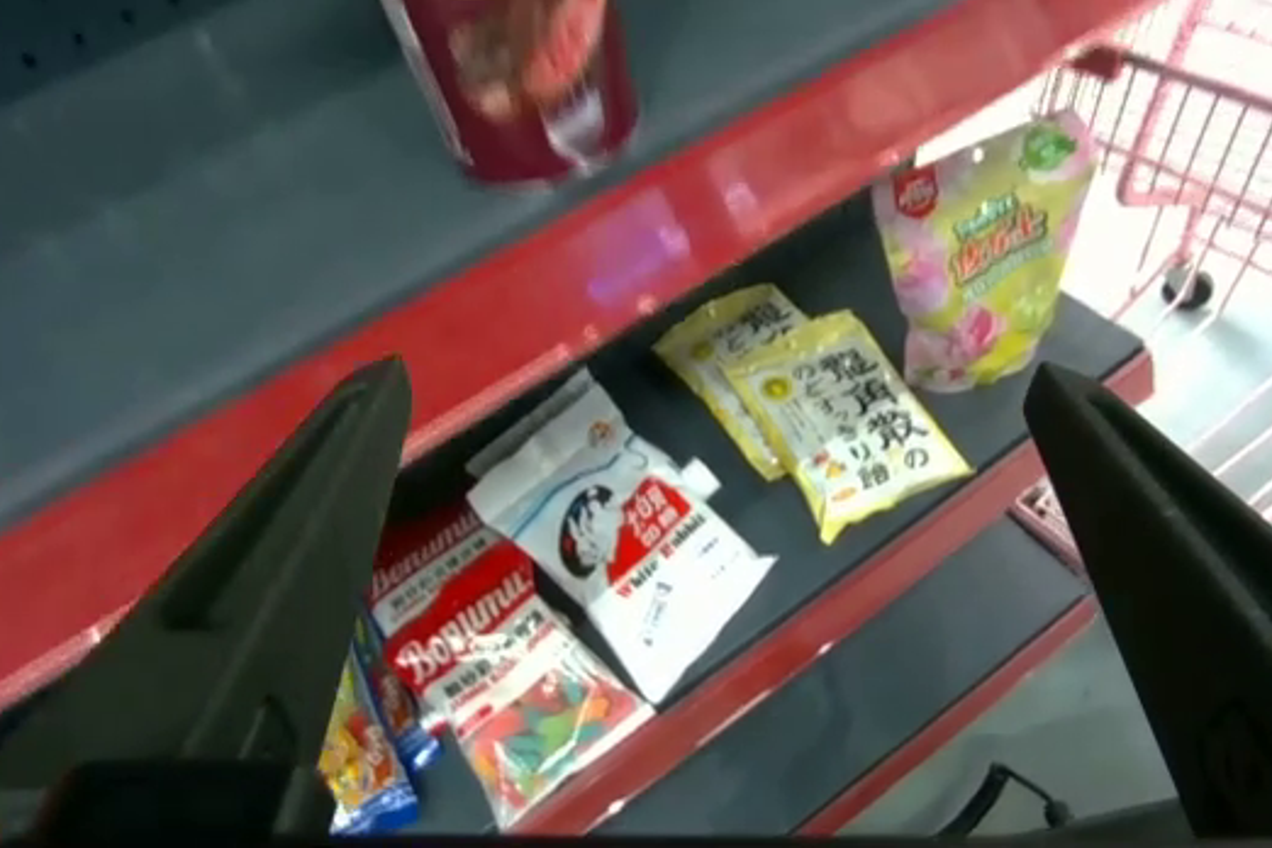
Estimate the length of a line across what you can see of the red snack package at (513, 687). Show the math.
True span ≈ 16.4 cm
Edge pixels: (439, 590), (576, 770)
Span in pixels = √((576 − 439)² + (770 − 590)²) = 226 px
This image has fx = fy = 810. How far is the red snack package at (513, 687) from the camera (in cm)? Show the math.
Depth = focal length × true span ÷ span in pixels = 810 × 16.4 ÷ 226 = 58.8 cm
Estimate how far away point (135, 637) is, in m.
0.075
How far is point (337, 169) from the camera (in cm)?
29.0
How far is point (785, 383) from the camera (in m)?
0.679
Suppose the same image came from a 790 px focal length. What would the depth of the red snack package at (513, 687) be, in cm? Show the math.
Depth = focal length × true span ÷ span in pixels = 790 × 16.4 ÷ 226 = 57.3 cm
